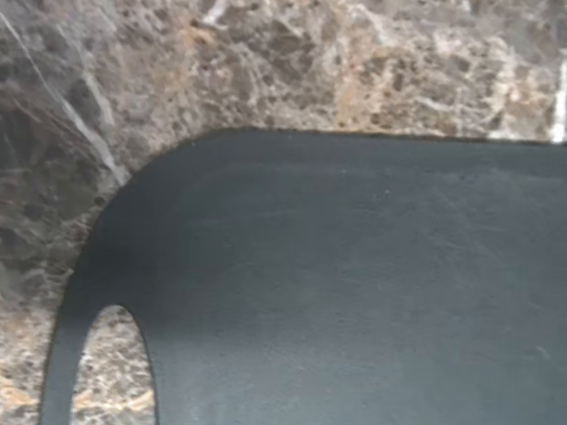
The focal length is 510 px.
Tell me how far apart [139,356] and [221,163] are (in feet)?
0.219

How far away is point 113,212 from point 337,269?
0.079 metres

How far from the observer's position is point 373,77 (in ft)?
0.652

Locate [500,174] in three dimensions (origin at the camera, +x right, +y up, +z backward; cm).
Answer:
(7.1, 1.0, -21.0)

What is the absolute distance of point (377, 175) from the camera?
0.640 ft

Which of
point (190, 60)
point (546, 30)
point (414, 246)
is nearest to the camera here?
point (190, 60)

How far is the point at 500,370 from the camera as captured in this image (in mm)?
205

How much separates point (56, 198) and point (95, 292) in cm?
3.2

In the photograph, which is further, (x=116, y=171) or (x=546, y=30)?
(x=546, y=30)

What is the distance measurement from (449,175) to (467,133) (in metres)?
0.016

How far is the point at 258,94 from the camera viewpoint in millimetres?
184

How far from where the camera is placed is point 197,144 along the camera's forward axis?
0.575ft

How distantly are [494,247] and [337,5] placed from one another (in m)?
0.096

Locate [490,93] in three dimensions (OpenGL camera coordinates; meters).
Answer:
(0.067, 0.036, -0.213)

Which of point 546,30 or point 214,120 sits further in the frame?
point 546,30

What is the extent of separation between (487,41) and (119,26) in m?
0.128

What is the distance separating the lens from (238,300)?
0.175m

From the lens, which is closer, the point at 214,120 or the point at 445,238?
the point at 214,120

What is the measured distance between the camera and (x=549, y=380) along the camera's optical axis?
21.1cm

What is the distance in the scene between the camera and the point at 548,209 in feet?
0.707

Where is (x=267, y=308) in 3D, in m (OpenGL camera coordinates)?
(-0.006, -0.031, -0.178)

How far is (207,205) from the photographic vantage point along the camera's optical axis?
0.174 m

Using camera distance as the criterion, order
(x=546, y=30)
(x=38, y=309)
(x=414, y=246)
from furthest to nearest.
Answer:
(x=546, y=30) > (x=414, y=246) > (x=38, y=309)
